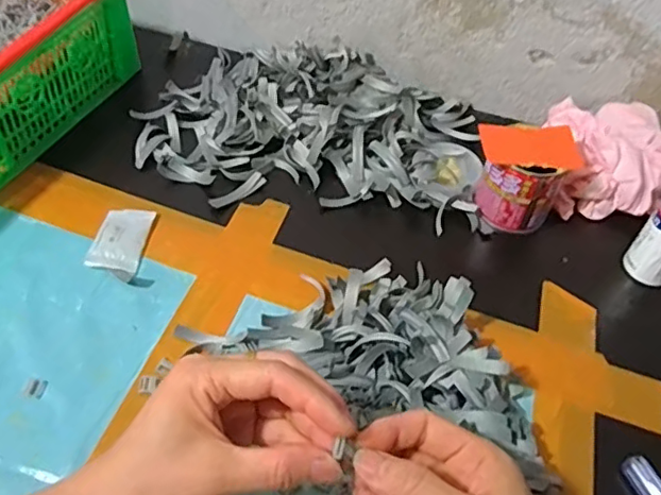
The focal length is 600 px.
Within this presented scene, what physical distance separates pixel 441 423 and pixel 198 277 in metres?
0.232

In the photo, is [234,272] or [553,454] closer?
[553,454]

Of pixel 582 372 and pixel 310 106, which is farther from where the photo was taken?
pixel 310 106

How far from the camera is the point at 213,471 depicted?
0.929ft

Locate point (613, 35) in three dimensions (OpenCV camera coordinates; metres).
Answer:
(0.261, -0.196, 0.542)

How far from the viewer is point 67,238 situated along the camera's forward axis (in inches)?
18.86

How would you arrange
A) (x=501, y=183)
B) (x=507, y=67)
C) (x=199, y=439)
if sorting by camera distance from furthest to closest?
1. (x=507, y=67)
2. (x=501, y=183)
3. (x=199, y=439)

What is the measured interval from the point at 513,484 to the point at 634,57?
432 millimetres

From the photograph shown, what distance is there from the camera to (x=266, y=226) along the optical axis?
1.673 feet

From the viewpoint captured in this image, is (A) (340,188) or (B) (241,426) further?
(A) (340,188)

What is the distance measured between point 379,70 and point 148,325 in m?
0.372

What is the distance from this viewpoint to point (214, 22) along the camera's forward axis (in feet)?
2.196

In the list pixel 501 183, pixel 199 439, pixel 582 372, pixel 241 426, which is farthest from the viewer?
pixel 501 183

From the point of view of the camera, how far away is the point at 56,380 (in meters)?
0.407

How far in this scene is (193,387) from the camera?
29.2 centimetres

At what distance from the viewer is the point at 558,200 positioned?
0.522 m

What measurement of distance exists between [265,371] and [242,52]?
477mm

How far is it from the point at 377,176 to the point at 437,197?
0.057 meters

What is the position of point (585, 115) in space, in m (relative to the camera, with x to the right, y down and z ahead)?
(0.235, -0.123, 0.545)

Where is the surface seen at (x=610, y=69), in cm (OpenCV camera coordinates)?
(26.8, -17.1, 56.5)

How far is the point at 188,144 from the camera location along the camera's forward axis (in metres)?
0.569

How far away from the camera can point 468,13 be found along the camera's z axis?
569 millimetres

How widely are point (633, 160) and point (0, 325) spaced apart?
0.522m
